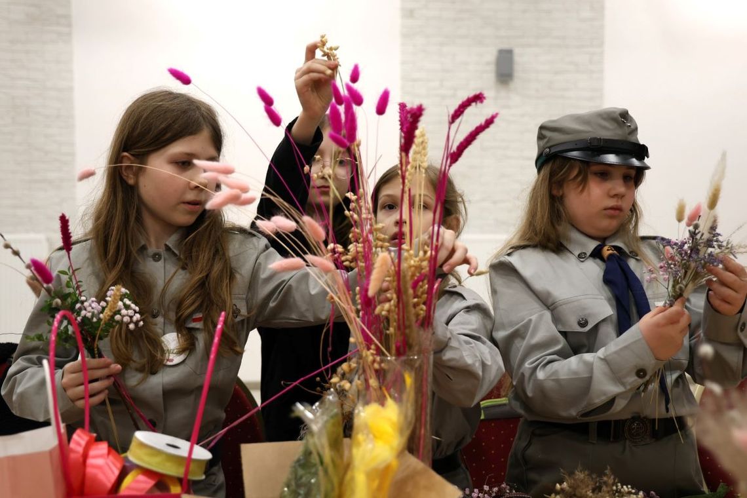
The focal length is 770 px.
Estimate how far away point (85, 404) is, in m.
1.14
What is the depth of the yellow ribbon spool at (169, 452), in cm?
111.4
